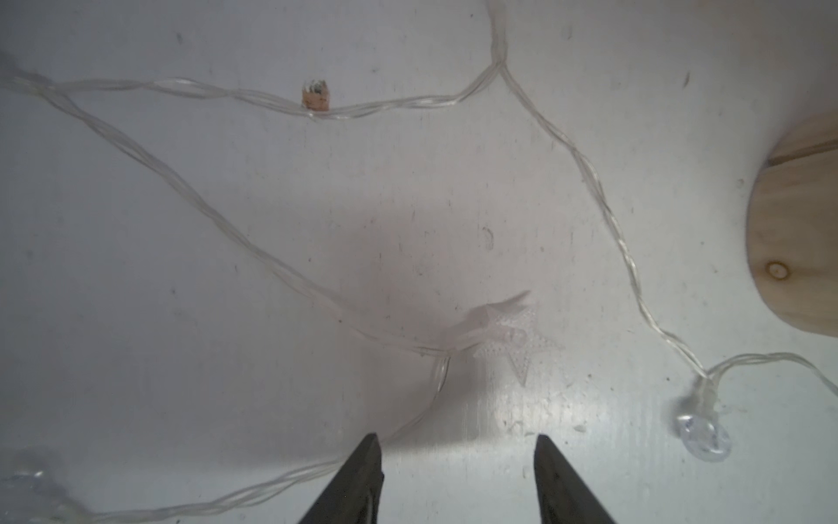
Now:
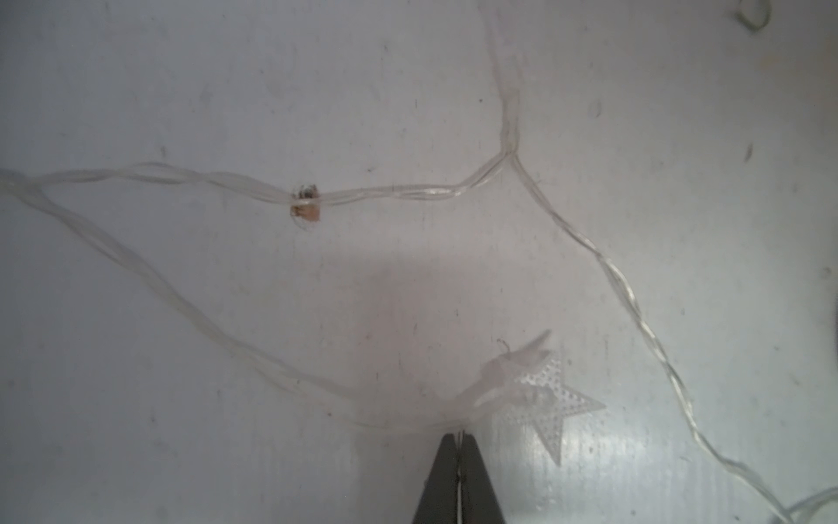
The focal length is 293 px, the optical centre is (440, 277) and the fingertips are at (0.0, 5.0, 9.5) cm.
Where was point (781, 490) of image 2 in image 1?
[701, 357]
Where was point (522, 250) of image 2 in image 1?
[507, 150]
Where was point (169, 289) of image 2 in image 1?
[194, 189]
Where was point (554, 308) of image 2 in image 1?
[529, 203]
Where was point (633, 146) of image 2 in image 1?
[597, 66]
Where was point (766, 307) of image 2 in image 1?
[695, 209]
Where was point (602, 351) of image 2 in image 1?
[568, 241]
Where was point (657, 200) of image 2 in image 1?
[615, 113]
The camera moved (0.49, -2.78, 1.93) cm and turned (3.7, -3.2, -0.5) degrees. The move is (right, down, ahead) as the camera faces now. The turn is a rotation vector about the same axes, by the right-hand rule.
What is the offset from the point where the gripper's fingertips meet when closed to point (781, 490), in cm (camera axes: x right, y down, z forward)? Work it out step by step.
Match in image 1: (701, 357)
Lens distortion: small
Without the rotation = (701, 357) rotated by (-3.7, 3.2, 0.5) degrees = (737, 385)
Disparity in y = 385 − 490 = -105 px
Pixels from centre = 385 − 277 = 108 px
Depth = (focal length × move down − pixels from centre × move ahead) / disparity = (293 × (-2.78) − 108 × 1.93) / (-105) = (-814.54 − 208.44) / (-105) = -1022.98 / (-105) = 9.7 cm
Right of the camera ≈ 11.4 cm
Down from the camera ≈ 6.6 cm
From the fingertips = (right, down, depth) − fingertips = (11.4, 6.6, 9.7) − (0.0, 5.0, 9.5) = (11.4, 1.6, 0.2) cm
Would closing now pinch that exact spot? no
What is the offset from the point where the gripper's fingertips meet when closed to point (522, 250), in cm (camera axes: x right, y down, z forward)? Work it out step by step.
Match in image 1: (507, 150)
Lens distortion: small, but non-square pixels can throw off triangulation
Depth ≈ 9.5 cm
Right of the camera = (x − centre x) × depth / focal length = (522 − 440) × 9.5 / 293 = 2.7 cm
Down from the camera = (y − centre y) × depth / focal length = (250 − 277) × 9.5 / 293 = -0.9 cm
From the fingertips = (right, down, depth) − fingertips = (2.7, -0.9, 9.5) − (0.0, 5.0, 9.5) = (2.7, -5.9, 0.0) cm
Would closing now pinch that exact spot? no
